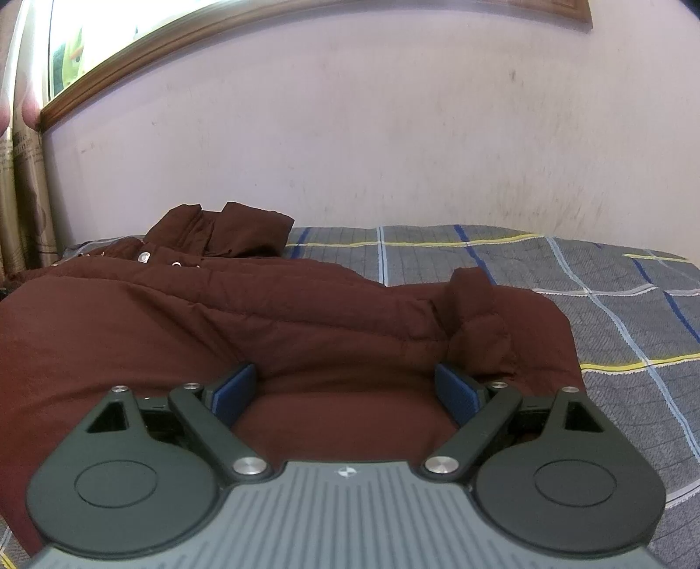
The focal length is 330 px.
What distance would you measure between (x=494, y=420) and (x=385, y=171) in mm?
384

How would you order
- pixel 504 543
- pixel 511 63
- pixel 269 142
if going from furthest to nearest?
pixel 269 142 → pixel 511 63 → pixel 504 543

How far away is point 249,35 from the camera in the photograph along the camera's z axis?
1.076 ft

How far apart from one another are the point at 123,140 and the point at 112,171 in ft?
0.24

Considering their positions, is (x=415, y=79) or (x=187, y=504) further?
(x=415, y=79)

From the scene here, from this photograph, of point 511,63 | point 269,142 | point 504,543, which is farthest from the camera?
point 269,142

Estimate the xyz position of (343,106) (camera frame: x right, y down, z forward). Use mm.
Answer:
(-17, -246, 366)

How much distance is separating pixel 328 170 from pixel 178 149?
0.864 feet

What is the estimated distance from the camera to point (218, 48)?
13.44 inches

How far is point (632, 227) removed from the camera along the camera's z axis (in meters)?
0.34

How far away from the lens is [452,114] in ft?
1.11

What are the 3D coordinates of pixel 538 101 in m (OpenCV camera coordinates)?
(0.222, -0.240, 0.297)

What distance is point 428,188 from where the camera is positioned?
39.9cm

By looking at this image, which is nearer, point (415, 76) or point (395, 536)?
point (395, 536)

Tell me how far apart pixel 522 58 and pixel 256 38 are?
350mm

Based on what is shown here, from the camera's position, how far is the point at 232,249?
29.5 cm

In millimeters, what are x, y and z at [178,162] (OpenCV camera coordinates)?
(-293, -225, 447)

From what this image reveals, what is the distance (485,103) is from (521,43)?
10.2cm

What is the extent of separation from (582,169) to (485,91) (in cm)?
16.2

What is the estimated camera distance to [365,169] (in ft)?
1.33

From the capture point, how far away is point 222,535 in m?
0.04

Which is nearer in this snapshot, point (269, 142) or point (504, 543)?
point (504, 543)

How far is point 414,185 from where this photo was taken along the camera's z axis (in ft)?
1.32
